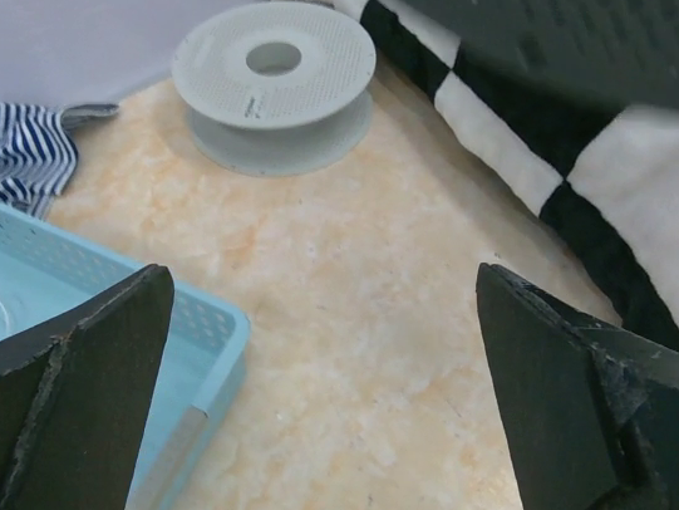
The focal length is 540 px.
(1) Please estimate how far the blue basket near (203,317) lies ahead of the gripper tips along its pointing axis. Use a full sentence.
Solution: The along-axis distance from the fingertips to the blue basket near (203,317) works out to 3.9 in.
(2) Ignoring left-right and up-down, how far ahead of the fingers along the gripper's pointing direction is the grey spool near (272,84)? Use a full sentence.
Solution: The approach depth from the fingertips to the grey spool near (272,84) is about 13.2 in.
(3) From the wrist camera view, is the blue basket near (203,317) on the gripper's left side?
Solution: Yes
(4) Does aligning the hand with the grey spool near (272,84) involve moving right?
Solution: No
